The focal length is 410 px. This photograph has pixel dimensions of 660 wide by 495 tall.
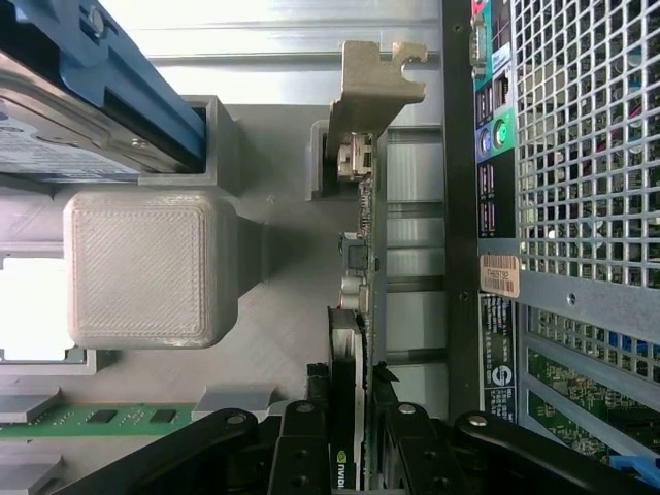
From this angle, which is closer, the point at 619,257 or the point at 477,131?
the point at 619,257

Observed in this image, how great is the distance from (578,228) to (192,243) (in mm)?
116

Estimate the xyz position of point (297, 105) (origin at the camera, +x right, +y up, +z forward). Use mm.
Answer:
(-16, 76, 211)

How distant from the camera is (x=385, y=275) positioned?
218 millimetres

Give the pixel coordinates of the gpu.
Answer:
(361, 237)

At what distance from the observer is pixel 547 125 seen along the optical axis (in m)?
0.141

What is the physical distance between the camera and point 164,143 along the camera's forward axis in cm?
13.5

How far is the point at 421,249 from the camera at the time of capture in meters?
0.219

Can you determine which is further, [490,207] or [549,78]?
[490,207]

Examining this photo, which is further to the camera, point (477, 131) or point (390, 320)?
point (390, 320)

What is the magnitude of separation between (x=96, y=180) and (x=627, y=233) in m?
0.211

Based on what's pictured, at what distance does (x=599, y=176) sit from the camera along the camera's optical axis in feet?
0.381

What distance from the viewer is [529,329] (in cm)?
19.7

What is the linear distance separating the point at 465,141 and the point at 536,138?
0.055 metres

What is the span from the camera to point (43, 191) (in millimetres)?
199

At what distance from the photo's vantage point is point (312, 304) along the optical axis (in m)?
0.213

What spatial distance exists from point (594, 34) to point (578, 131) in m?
0.027

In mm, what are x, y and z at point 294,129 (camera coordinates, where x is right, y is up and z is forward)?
(-18, 64, 210)
